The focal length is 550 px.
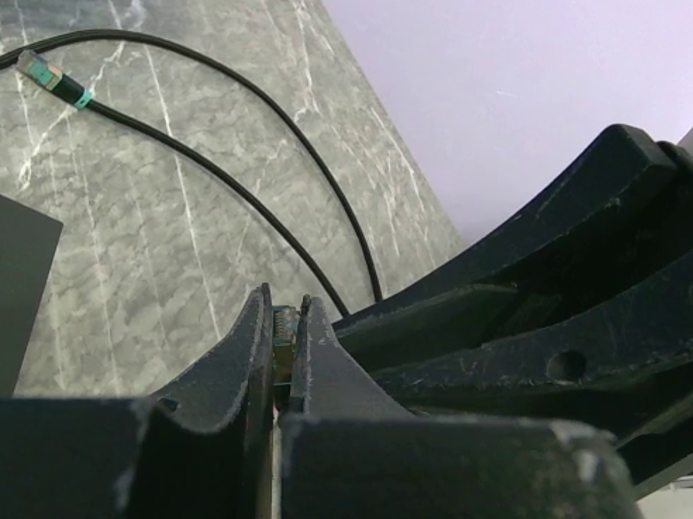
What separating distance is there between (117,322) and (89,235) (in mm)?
54

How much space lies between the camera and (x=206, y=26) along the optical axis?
49.3 cm

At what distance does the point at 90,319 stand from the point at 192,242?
0.098 meters

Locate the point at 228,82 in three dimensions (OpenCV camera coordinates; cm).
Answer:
(-10.5, -15.9, 48.3)

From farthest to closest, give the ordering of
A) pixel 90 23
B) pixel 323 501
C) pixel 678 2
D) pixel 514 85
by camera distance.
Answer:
pixel 514 85, pixel 678 2, pixel 90 23, pixel 323 501

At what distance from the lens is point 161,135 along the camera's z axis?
0.381 meters

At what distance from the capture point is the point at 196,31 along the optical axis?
0.477 metres

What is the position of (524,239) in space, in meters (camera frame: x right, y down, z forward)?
(0.049, -0.006, 0.156)

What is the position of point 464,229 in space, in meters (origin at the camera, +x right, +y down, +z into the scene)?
(0.161, -0.041, 0.770)

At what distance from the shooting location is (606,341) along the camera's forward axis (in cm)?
13.0

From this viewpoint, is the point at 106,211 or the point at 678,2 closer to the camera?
the point at 106,211

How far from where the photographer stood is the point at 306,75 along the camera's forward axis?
60.6cm

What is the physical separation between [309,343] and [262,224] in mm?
340

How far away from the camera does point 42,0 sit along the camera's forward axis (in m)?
0.350

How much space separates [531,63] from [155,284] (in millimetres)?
544

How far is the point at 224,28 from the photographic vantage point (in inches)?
20.26

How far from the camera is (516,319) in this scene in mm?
170

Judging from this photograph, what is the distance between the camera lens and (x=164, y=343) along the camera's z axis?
318mm

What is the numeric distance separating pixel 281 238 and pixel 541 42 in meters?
0.430

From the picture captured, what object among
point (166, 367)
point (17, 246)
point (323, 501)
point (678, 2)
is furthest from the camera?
point (678, 2)

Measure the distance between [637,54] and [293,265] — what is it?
471 mm

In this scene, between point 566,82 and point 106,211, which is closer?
point 106,211

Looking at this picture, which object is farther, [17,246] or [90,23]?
[90,23]
